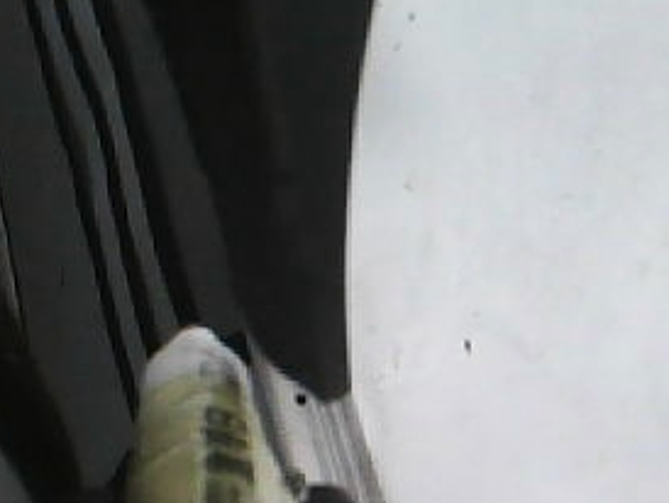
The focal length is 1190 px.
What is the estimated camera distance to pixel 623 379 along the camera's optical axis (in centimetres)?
25.3

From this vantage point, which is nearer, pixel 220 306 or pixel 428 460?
pixel 428 460

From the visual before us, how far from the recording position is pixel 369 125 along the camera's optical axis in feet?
0.960

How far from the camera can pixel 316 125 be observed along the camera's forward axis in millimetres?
160

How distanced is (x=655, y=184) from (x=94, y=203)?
1.011 ft

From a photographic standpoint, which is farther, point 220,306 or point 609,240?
point 220,306

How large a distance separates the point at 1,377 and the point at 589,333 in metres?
0.151

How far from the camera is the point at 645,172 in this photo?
0.262 m

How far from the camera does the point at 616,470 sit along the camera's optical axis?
0.249m

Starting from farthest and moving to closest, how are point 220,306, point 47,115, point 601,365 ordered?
point 47,115 > point 220,306 > point 601,365

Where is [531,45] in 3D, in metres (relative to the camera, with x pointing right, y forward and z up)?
(0.045, 0.281, 0.047)

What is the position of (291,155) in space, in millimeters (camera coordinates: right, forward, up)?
(-6, 161, 13)

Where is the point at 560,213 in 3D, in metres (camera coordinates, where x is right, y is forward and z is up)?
(0.049, 0.267, 0.008)

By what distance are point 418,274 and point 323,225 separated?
0.359 ft

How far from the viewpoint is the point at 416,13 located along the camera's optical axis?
29.5 centimetres

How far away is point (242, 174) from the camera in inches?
6.52

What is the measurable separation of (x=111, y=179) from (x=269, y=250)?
0.329 m

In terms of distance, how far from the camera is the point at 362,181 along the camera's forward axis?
0.289 metres

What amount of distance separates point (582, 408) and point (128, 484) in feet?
0.500

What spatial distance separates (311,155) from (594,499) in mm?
121

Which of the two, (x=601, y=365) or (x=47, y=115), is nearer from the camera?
(x=601, y=365)

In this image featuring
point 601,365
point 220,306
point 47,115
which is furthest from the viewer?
point 47,115

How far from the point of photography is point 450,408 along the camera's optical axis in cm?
26.7
